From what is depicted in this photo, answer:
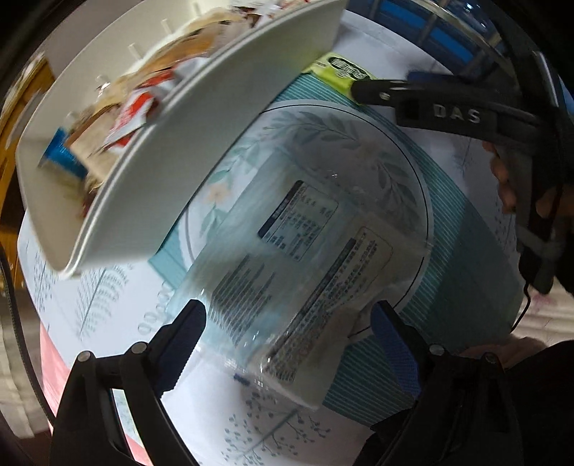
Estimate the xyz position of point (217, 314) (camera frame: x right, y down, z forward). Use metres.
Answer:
(-0.040, 0.042, 0.120)

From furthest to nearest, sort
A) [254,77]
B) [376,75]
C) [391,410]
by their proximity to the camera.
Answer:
[376,75], [391,410], [254,77]

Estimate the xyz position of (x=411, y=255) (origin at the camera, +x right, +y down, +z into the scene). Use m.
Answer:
(0.098, 0.010, 0.152)

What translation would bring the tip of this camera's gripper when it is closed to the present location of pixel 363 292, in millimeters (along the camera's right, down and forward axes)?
(51, -3, 3)

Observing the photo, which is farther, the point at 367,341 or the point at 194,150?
the point at 367,341

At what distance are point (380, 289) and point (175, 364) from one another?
13.3cm

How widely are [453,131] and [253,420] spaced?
25.4 cm

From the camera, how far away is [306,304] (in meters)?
0.122

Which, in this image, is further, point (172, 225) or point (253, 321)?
point (172, 225)

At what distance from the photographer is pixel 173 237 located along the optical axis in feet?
0.507

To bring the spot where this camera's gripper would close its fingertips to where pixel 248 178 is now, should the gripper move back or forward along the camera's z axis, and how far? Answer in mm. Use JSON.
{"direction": "forward", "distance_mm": 27}

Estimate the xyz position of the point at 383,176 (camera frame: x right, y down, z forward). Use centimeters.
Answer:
(7.8, -5.2, 15.8)

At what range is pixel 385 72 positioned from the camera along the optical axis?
0.555 ft

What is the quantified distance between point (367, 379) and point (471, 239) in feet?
0.514

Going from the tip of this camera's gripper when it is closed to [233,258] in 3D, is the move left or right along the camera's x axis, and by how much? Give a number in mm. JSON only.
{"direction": "left", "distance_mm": 30}

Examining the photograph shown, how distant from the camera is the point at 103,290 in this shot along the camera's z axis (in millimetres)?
152

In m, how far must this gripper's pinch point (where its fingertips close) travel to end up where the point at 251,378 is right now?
0.075

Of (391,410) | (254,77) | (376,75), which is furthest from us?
(376,75)

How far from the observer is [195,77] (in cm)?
7.4

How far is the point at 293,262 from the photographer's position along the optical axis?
0.400 ft

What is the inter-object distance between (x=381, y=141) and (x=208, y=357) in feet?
0.735

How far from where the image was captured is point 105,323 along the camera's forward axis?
149 mm

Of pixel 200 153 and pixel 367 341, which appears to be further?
pixel 367 341

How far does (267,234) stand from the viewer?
0.407ft

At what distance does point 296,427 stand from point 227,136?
0.241 metres

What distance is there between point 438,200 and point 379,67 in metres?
0.160

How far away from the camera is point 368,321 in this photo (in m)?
0.148
